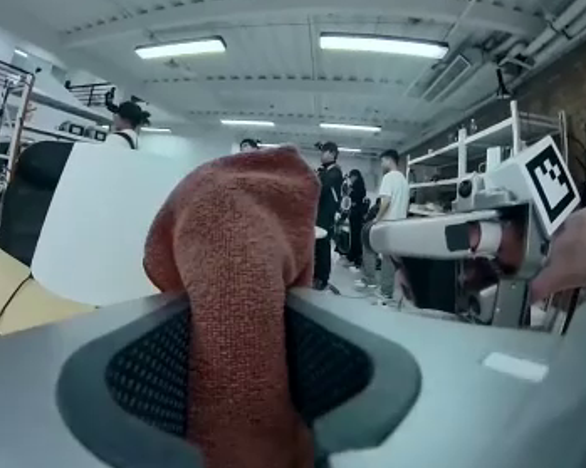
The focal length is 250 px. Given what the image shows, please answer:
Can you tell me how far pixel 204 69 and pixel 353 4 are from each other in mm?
2716

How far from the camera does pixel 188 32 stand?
2.231 metres

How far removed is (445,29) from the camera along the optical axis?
199.0 centimetres

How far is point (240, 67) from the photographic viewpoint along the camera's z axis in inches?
129.12

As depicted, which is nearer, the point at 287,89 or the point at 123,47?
the point at 123,47

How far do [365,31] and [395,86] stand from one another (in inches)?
61.69

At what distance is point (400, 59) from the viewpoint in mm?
2740

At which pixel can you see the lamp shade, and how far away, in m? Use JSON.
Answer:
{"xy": [106, 230], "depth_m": 0.215}

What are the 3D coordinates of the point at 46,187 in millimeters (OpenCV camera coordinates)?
(-777, -103, 562)

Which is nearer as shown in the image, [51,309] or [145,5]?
[51,309]

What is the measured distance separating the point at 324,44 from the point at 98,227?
2566 millimetres

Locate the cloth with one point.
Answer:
(239, 289)

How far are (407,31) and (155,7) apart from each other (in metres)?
2.797

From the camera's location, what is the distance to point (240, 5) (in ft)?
5.601

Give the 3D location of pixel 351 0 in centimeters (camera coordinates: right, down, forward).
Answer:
(63.9, -194.6, 163.2)

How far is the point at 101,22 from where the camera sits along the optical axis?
70.33 inches

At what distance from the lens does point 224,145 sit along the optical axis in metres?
4.710

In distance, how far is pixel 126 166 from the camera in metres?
0.223

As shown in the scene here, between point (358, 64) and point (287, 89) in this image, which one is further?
point (287, 89)
